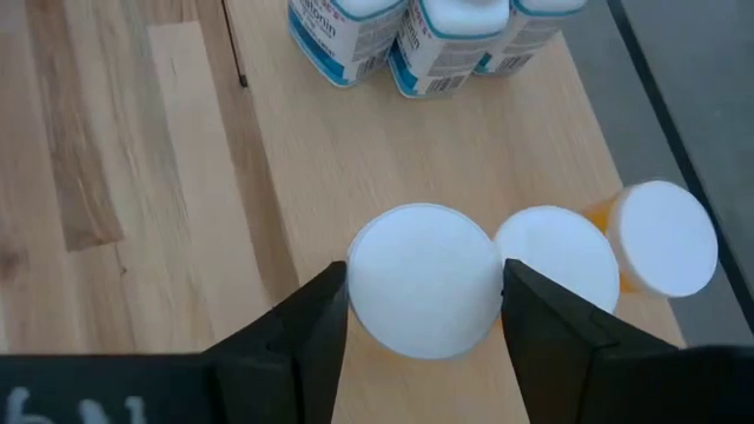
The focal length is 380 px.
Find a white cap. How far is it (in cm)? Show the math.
Position in the image: (425, 266)
Edges: (424, 204), (424, 358)
Size in the image = 358 - 204 = 154 px
Actual size: about 4.2 cm
Depth = focal length * actual size / size in the image = 380 * 4.2 / 154 = 10.4 cm
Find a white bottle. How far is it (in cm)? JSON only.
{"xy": [451, 28], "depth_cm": 15.7}
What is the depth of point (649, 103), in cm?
151.1
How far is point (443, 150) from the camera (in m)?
0.209
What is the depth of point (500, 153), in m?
0.217
